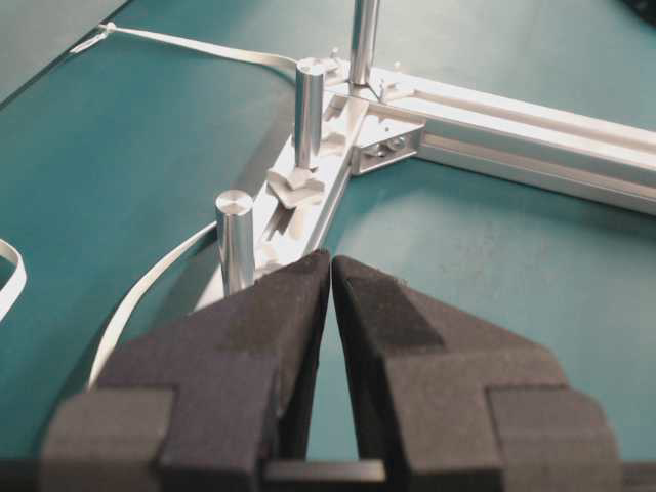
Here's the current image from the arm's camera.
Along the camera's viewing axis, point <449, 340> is 9.8 cm out.
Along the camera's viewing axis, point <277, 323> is 10.5 cm out.
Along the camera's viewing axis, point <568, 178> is 33.8 cm out.
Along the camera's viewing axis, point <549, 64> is 42.7 cm out.
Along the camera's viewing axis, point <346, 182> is 33.5 cm out.
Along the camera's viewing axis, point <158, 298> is 28.3 cm out.
